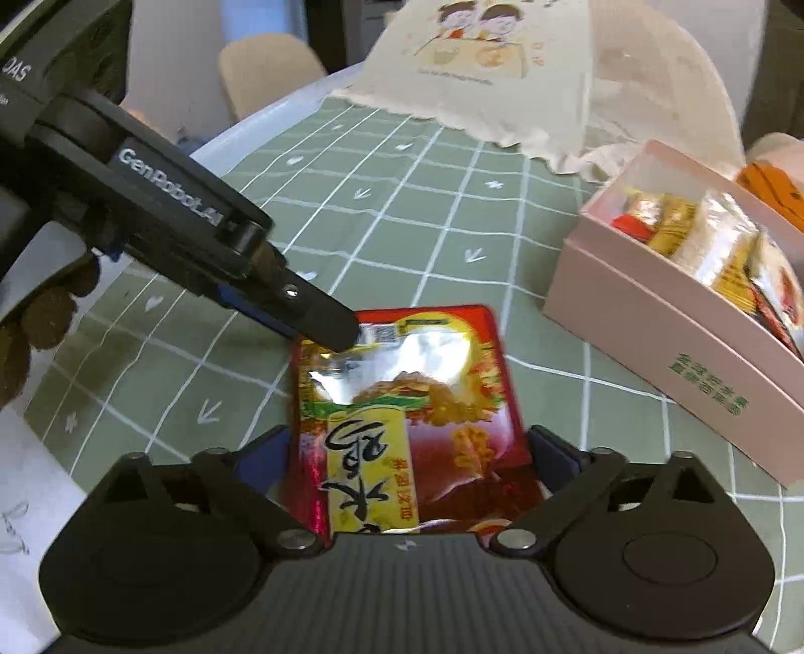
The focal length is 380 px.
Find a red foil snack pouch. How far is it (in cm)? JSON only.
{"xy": [411, 436], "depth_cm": 13.0}
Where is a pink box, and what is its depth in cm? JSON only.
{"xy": [615, 294], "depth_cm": 15.4}
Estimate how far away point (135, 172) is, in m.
0.069
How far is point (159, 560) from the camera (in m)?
0.042
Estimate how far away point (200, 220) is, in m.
0.084
